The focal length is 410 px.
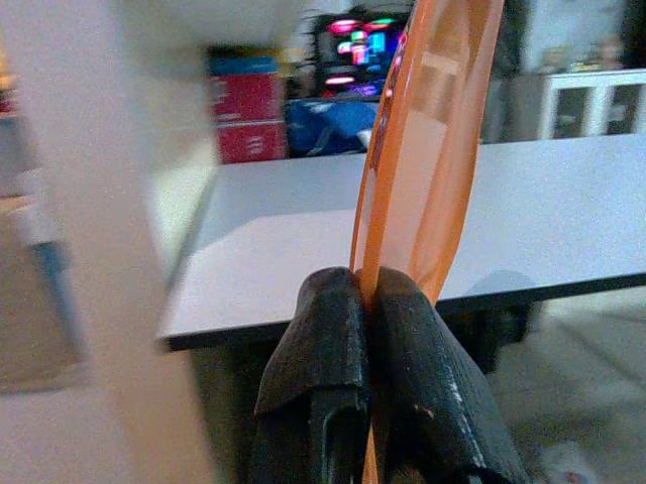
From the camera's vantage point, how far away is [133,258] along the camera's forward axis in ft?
1.254

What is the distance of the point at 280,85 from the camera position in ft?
2.994

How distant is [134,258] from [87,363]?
134 millimetres

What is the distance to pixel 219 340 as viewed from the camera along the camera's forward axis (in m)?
0.303

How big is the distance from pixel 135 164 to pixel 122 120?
0.037 meters

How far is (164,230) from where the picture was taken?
39.5 cm

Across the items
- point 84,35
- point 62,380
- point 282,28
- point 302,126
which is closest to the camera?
point 84,35

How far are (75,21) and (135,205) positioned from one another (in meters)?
0.145

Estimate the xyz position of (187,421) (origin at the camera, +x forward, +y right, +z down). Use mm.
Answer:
(467, -156, 206)

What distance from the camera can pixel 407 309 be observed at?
0.237ft

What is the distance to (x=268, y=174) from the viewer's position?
809 millimetres

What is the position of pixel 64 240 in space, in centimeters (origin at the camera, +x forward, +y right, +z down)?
(36.7, -23.2, 0.0)

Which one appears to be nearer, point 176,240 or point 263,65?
point 176,240

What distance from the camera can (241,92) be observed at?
0.897 meters

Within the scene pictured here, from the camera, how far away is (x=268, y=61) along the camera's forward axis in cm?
92.4

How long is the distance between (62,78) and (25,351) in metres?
0.267

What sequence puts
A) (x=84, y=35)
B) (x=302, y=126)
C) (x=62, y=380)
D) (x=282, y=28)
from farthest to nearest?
(x=302, y=126) > (x=282, y=28) > (x=62, y=380) > (x=84, y=35)

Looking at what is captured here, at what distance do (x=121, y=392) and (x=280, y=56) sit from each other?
0.856 meters

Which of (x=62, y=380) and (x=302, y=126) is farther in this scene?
(x=302, y=126)

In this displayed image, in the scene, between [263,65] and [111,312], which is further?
[263,65]

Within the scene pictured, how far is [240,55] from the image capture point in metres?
0.946

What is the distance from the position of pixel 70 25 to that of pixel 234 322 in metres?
0.255

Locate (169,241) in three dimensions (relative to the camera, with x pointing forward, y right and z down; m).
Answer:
(0.408, -0.154, 0.001)
